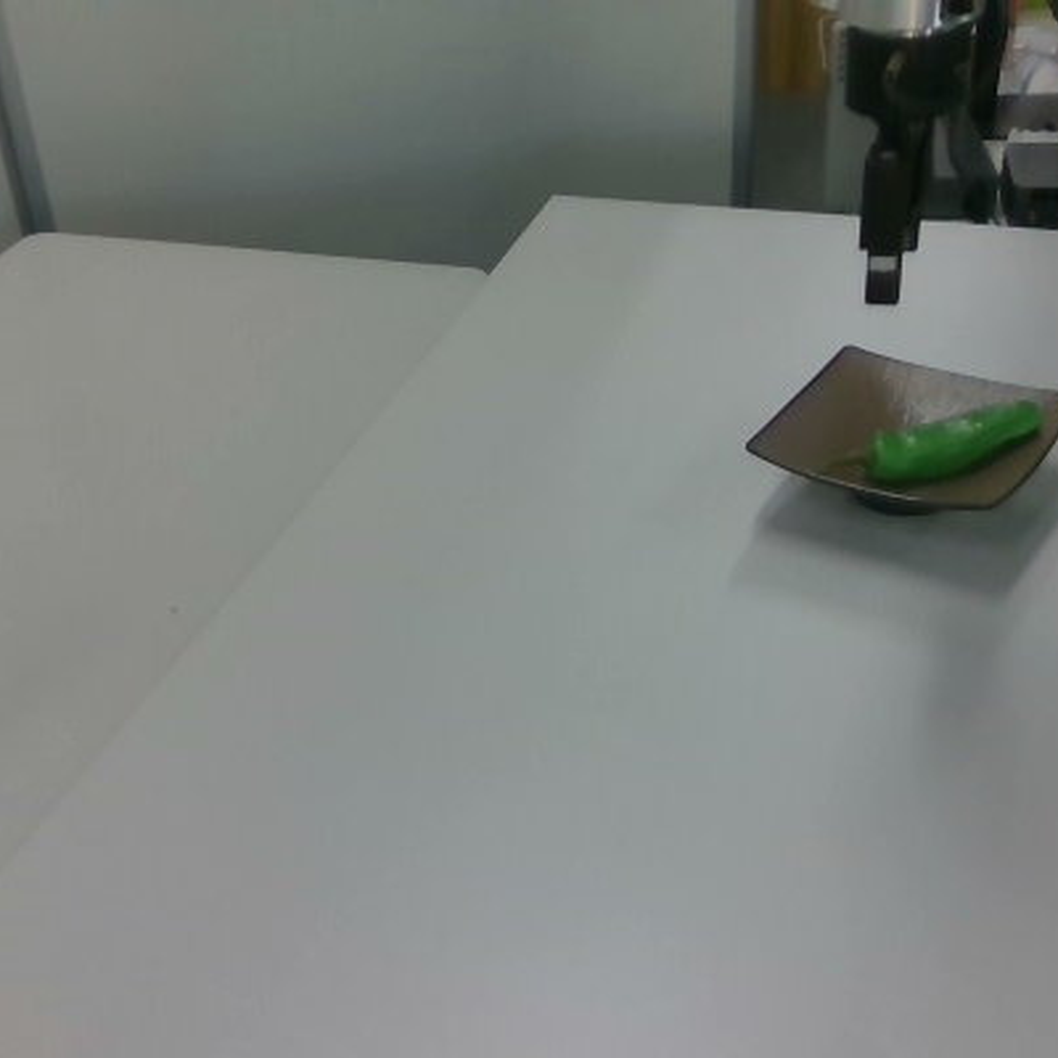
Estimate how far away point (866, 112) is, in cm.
101.2
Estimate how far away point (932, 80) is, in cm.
98.7
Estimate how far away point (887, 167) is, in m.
0.99
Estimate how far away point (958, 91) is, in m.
1.00
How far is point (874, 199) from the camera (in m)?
1.00
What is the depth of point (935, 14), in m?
0.96
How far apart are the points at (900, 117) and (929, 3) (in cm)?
7.0
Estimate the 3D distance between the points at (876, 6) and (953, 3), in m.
0.04
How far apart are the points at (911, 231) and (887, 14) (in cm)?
18.9
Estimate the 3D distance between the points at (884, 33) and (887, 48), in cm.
1.1
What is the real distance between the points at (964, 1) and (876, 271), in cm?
16.8
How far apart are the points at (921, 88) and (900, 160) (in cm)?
4.6
